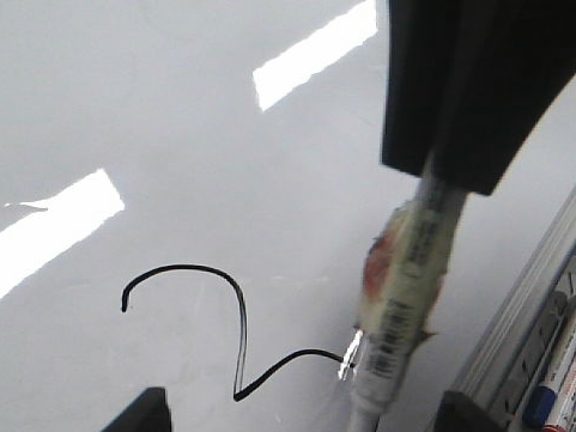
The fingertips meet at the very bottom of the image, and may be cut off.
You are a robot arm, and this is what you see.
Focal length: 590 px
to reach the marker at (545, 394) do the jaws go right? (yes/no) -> Yes
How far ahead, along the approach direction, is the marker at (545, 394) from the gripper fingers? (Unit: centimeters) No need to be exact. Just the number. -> 29
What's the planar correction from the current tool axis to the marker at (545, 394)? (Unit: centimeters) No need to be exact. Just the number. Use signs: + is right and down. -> 19, 18
